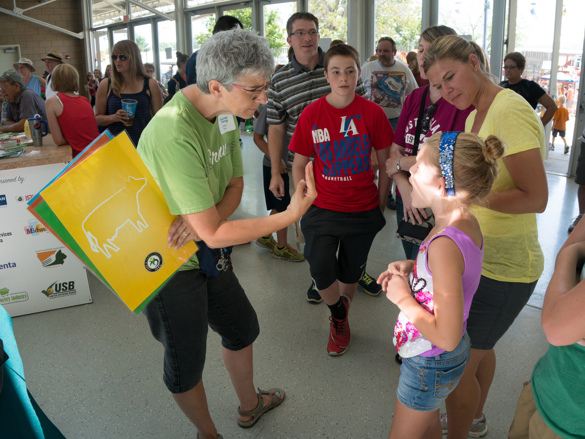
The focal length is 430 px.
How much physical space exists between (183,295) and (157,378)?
99cm

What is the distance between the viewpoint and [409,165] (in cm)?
198

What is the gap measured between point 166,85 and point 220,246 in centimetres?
1289

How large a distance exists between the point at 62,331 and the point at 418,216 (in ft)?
7.52

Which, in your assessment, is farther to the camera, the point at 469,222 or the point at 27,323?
the point at 27,323

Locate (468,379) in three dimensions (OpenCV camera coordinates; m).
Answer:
(0.63, 0.58, 1.54)

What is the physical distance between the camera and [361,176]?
7.53 feet

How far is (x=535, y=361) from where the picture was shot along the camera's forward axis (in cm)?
225

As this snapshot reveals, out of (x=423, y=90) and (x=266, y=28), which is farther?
(x=266, y=28)

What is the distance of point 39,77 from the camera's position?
7930 millimetres

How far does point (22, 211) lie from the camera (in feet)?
9.21

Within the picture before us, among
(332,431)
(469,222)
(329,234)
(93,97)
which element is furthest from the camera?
(93,97)

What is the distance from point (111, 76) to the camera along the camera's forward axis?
3741 mm

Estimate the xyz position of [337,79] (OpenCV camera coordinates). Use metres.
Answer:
(0.23, -0.72, 2.21)

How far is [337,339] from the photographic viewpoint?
2.40 meters

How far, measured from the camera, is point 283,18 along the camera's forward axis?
9980 millimetres

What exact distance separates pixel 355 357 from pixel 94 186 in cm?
170

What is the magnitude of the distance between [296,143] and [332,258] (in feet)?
2.14

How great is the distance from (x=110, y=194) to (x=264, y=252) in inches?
102

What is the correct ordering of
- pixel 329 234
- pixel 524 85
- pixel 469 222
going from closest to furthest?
1. pixel 469 222
2. pixel 329 234
3. pixel 524 85

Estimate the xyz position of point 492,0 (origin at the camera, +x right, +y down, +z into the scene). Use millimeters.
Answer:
(2862, -3136, 6120)

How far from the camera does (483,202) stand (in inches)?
49.1

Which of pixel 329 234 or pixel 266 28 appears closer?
pixel 329 234
